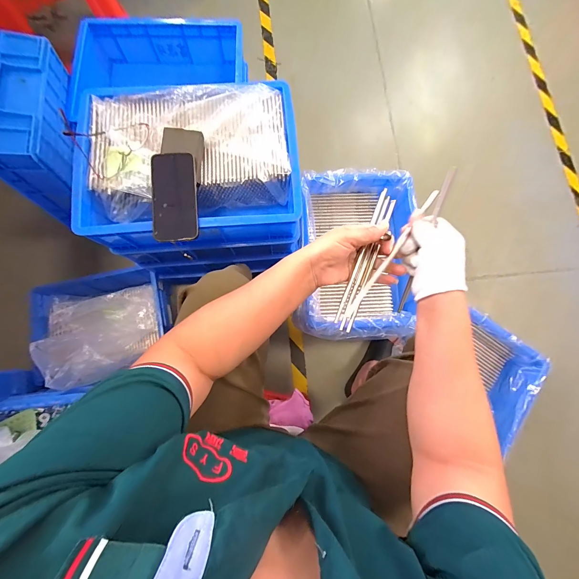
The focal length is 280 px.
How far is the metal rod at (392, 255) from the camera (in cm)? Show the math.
Opposite edges: (434, 190), (344, 321)
Physical size across the view: about 22.1 cm
Apparent size = sqrt((434 - 344)^2 + (321 - 190)^2) = 159 px
Distance = focal length * physical size / apparent size = 280 * 22.1 / 159 = 38.9 cm
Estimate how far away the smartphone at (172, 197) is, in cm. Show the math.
Opposite edges: (173, 153), (175, 242)
Physical size across the view: about 15.8 cm
Apparent size = sqrt((175 - 173)^2 + (242 - 153)^2) = 89 px
Distance = focal length * physical size / apparent size = 280 * 15.8 / 89 = 49.7 cm
